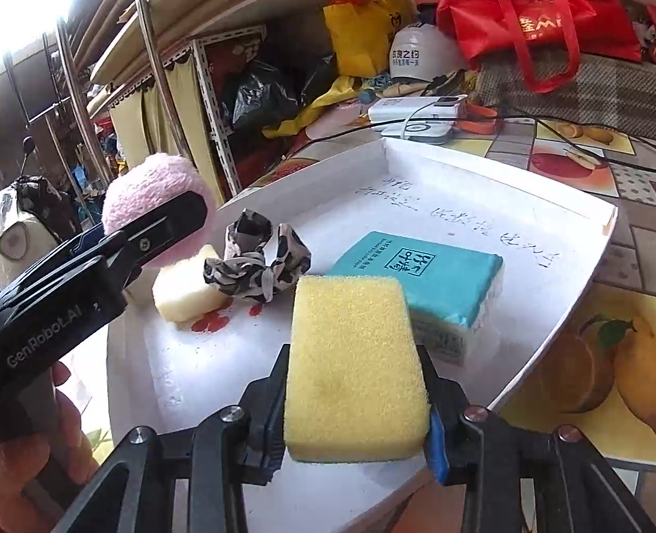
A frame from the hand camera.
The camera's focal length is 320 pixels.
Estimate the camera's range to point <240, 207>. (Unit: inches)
11.1
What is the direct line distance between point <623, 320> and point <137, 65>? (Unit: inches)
55.2
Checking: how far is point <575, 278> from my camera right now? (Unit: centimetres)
15.8
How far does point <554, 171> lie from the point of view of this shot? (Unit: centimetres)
27.3
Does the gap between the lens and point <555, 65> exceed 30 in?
Nope
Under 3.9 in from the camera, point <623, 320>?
Nope
